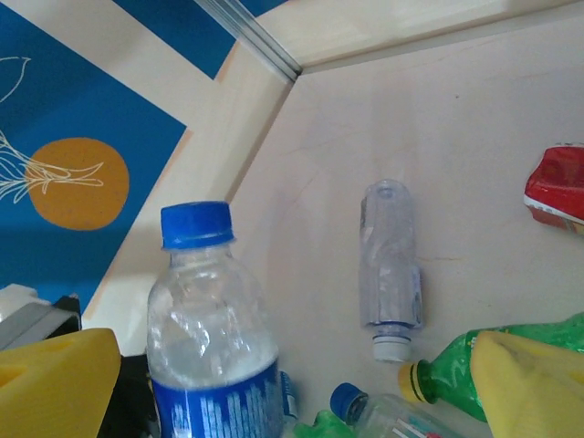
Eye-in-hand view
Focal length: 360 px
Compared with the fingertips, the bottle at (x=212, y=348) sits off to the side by 3.3 cm to the left.
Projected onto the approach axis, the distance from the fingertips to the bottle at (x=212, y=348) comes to 3.7 cm.
